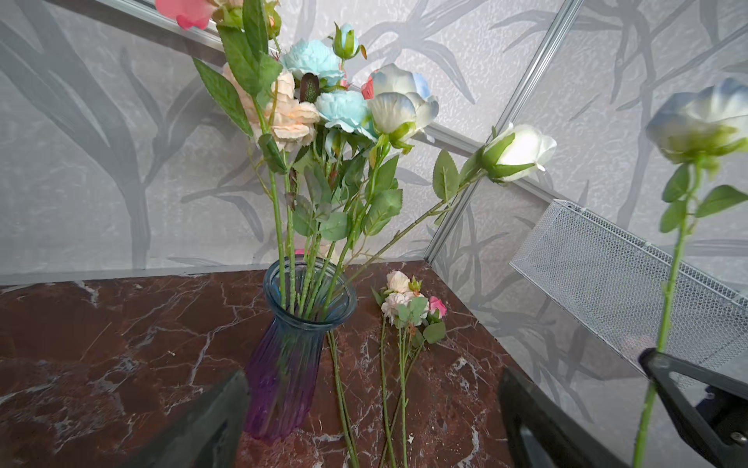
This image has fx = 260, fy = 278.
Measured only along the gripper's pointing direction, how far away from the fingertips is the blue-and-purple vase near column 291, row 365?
0.140 m
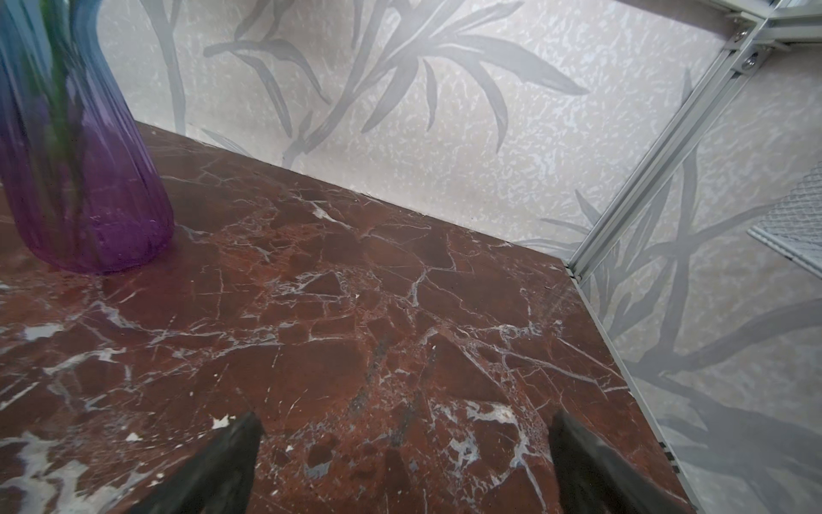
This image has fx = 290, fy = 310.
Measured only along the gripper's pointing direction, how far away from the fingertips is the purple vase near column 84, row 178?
0.175 m
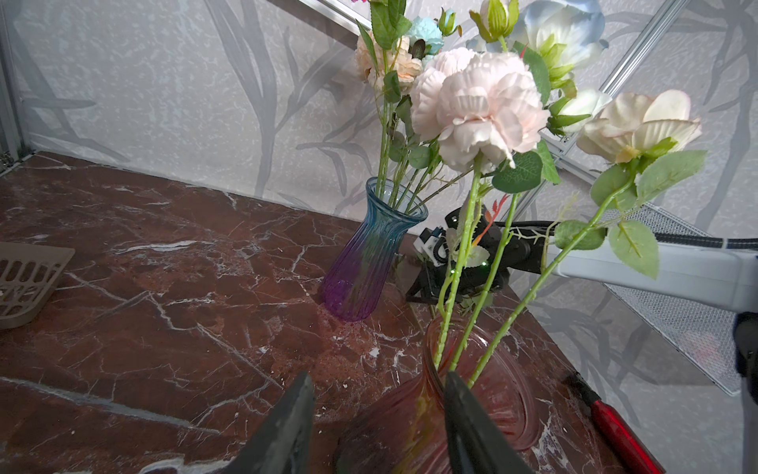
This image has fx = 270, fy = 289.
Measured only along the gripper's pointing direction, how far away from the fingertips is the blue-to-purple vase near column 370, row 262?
0.290 m
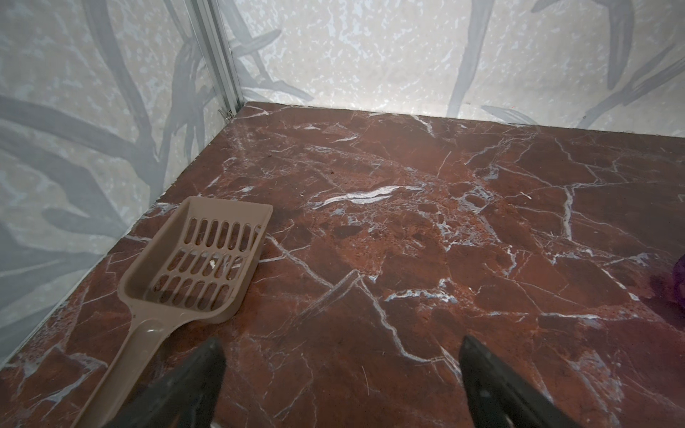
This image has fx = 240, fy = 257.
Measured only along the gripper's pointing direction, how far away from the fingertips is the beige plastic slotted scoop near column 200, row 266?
0.099 m
